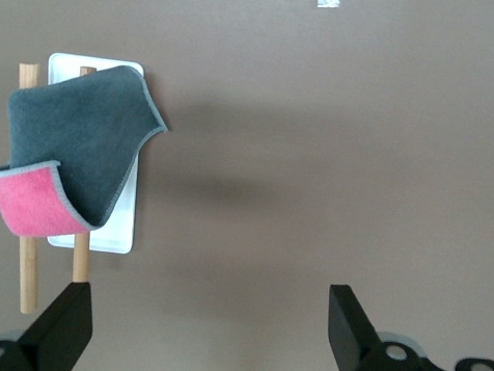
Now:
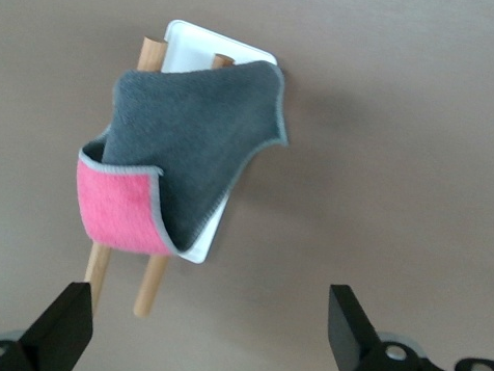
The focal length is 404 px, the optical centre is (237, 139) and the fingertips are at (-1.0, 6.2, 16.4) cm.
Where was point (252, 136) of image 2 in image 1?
[134, 127]
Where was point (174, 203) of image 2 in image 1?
[79, 189]
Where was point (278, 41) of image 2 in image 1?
[139, 52]
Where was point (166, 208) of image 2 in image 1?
[73, 194]
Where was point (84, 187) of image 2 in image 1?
[1, 195]
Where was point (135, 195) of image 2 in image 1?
[41, 185]
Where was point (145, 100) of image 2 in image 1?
[31, 109]
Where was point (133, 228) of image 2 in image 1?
[46, 212]
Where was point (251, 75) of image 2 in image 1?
[111, 75]
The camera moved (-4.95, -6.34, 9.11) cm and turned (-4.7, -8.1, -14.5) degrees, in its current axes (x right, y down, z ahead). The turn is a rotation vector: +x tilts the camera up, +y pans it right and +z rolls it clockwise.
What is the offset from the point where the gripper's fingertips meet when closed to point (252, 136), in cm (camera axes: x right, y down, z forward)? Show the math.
Match in image 1: (134, 127)
Lens distortion: small
Without the rotation = (134, 127) rotated by (4.7, 8.1, 14.5) degrees = (202, 77)
Parallax in y = 77 - 136 = -59 px
Pixels from centre = 77 - 139 = -62 px
Depth = (focal length * move down - pixels from centre * move ahead) / parallax = (404 * (-6.34) - (-62) * 9.11) / (-59) = (-2561.36 - (-564.82)) / (-59) = -1996.54 / (-59) = 33.8 cm
Right of the camera = (x - centre x) * depth / focal length = (252 - 237) * 33.8 / 404 = 1.3 cm
Down from the camera = (y - centre y) * depth / focal length = (136 - 139) * 33.8 / 404 = -0.3 cm
Offset = (right, down, depth) - fingertips = (1.3, -0.3, 33.8) - (-1.0, 6.2, 16.4) = (2.3, -6.5, 17.4) cm
Between the fingers? no
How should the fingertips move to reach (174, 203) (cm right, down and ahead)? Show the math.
Match in image 1: (79, 189)
Lens distortion: small
Without the rotation = (79, 189) rotated by (4.7, 8.1, 14.5) degrees = (139, 122)
Parallax in y = 122 - 203 = -81 px
Pixels from centre = 122 - 139 = -17 px
Depth = (focal length * move down - pixels from centre * move ahead) / parallax = (404 * (-6.34) - (-17) * 9.11) / (-81) = (-2561.36 - (-154.87)) / (-81) = -2406.49 / (-81) = 29.7 cm
Right of the camera = (x - centre x) * depth / focal length = (174 - 237) * 29.7 / 404 = -4.6 cm
Down from the camera = (y - centre y) * depth / focal length = (203 - 139) * 29.7 / 404 = 4.7 cm
Offset = (right, down, depth) - fingertips = (-4.6, 4.7, 29.7) - (-1.0, 6.2, 16.4) = (-3.6, -1.5, 13.3) cm
Between the fingers? no
